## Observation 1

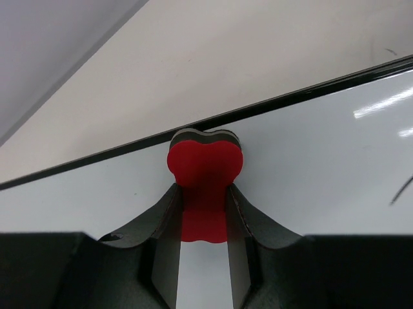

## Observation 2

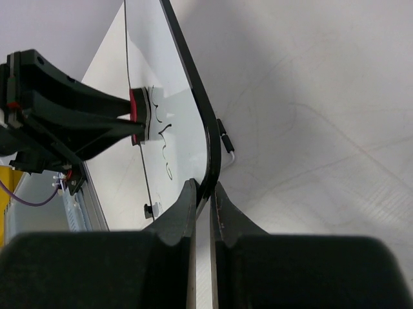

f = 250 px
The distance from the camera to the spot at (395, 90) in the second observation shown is 236 millimeters.
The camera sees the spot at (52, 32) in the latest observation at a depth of 743 millimeters.
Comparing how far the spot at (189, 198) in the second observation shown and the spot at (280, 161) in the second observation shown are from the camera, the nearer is the spot at (189, 198) in the second observation shown.
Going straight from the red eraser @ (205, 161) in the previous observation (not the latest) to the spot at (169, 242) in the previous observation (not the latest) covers 48 millimeters.
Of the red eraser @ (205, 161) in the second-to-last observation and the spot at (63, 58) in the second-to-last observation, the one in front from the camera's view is the red eraser @ (205, 161) in the second-to-last observation.
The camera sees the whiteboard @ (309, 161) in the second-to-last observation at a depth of 136 millimeters.
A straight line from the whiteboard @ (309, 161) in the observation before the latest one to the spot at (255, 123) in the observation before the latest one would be 36 millimeters long.
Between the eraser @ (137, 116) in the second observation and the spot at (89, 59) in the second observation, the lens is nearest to the eraser @ (137, 116) in the second observation.
